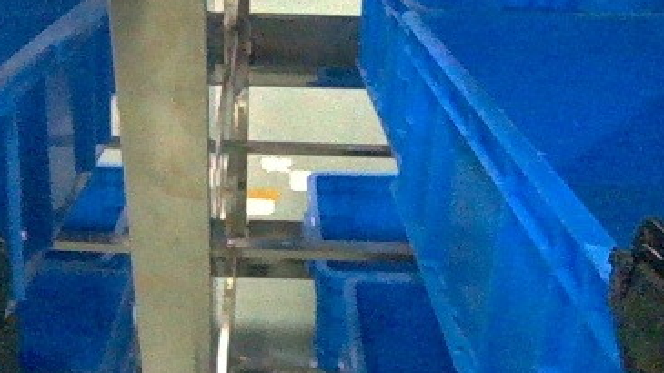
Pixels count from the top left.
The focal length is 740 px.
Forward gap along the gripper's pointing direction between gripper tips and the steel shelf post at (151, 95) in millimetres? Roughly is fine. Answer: 179
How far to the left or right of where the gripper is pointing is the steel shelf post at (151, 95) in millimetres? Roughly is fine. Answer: left 50
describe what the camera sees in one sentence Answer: Blue plastic bins on either side of upright metal posts and horizontal bars, with more blue bins lower down behind them and a dark object at the right edge.
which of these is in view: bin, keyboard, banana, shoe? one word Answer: Bin
